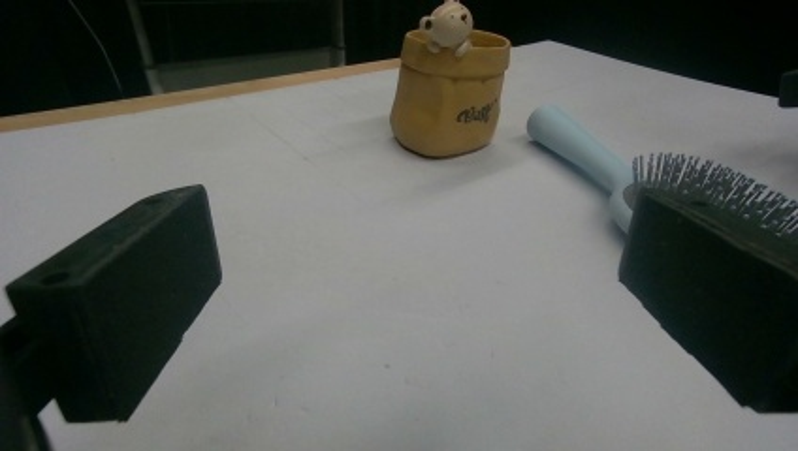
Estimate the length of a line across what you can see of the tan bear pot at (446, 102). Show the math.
Real size ~ 7.6 cm
Edges: (398, 84), (499, 101)
Size in the image = sqrt((499 - 398)**2 + (101 - 84)**2) = 102 px
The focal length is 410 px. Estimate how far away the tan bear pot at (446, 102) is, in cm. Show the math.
Depth = focal length * real size / size in the image = 410 * 7.6 / 102 = 30.5 cm
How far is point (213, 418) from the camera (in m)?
0.138
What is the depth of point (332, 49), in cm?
178.7
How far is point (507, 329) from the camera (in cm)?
17.7
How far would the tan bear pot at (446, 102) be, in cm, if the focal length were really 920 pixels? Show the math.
Depth = focal length * real size / size in the image = 920 * 7.6 / 102 = 68.5 cm
